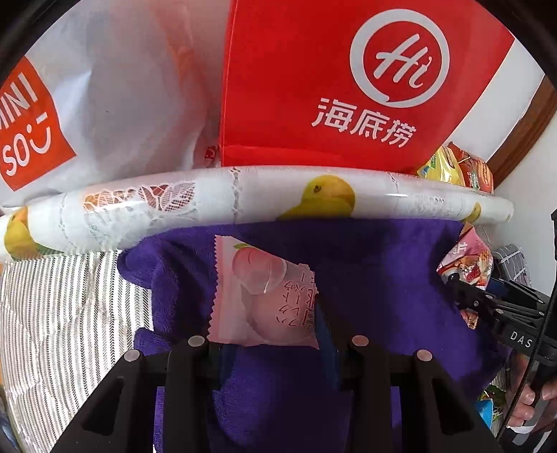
I need to know if the point at (264, 181) is closer than 6.8 cm to the camera.
A. Yes
B. No
B
Estimate the distance that separates the point at (274, 293) and the point at (263, 128).
A. 3.5 cm
B. 5.2 cm
C. 7.7 cm
D. 11.3 cm
D
Say the depth of the point at (211, 276).
A. 29.4 cm
B. 13.7 cm
B
Depth to the point at (259, 304), please.
A. 15.9 cm
B. 9.4 cm
B
